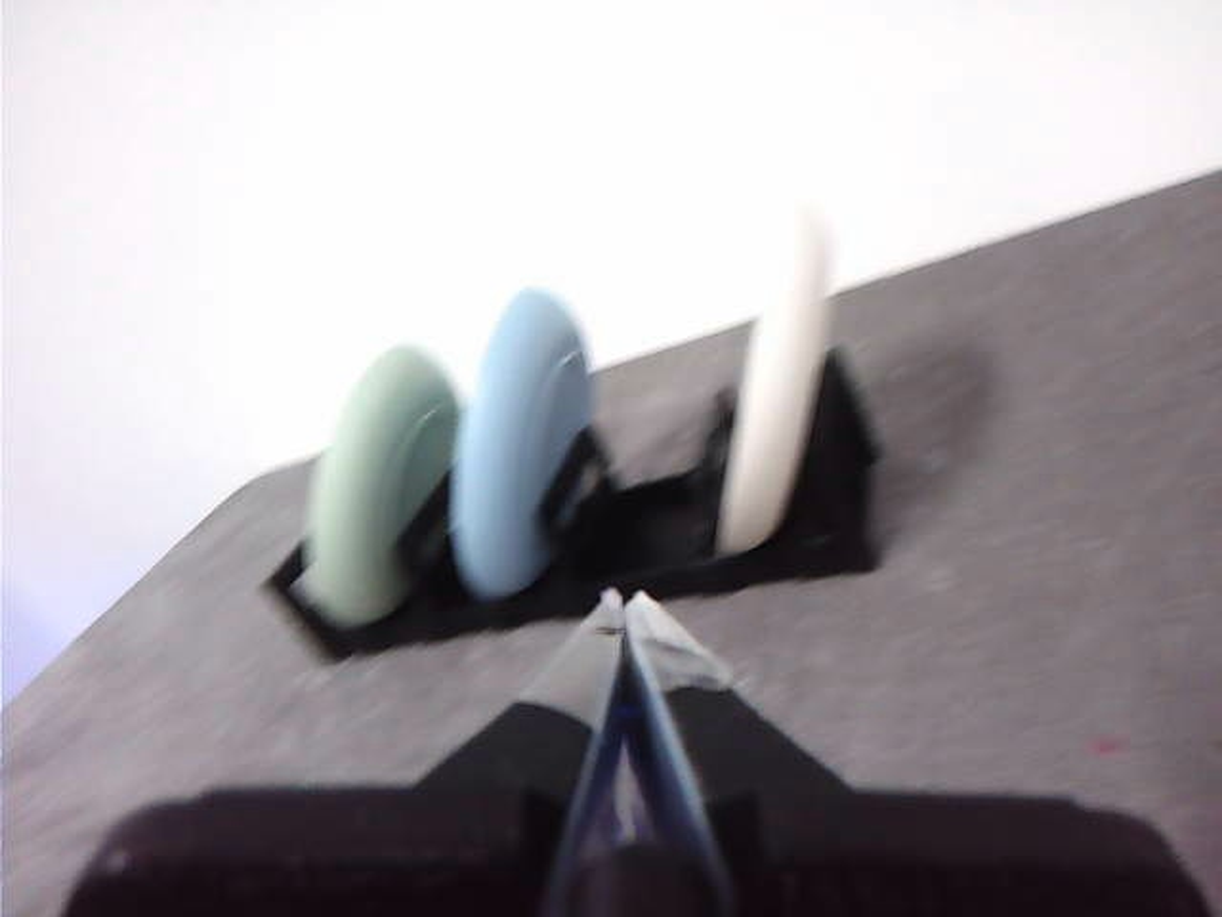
**Question:** distance the green plate at (379, 480) and the rack at (631, 545)
(in cm)
**Answer:** 16.5

**Question:** Give an estimate of the overall length of the green plate at (379, 480). (in cm)
**Answer:** 19.5

**Question:** Distance of the rack at (631, 545) from the lens? (in cm)
**Answer:** 56.6

**Question:** Report the depth value at the green plate at (379, 480). (in cm)
**Answer:** 52.1

